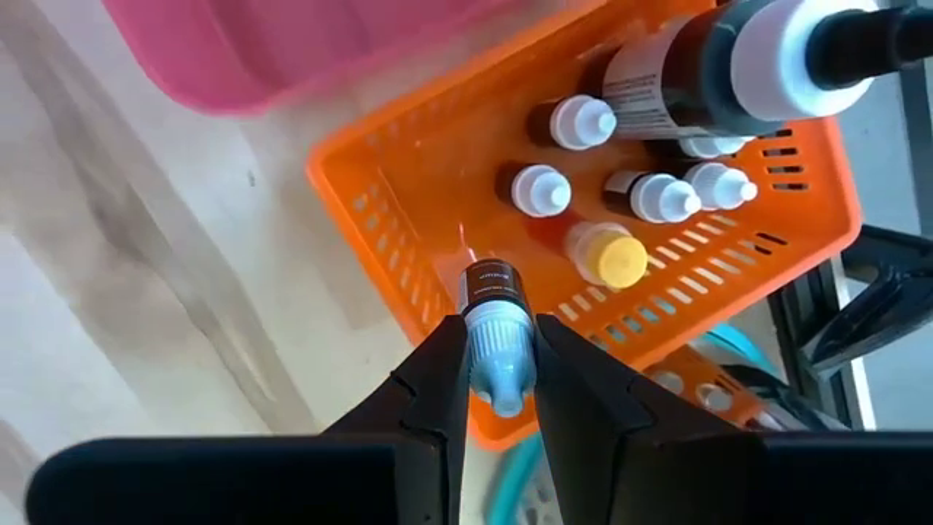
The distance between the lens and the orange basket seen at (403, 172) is 7 in.
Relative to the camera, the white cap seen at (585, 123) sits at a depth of 6 in.
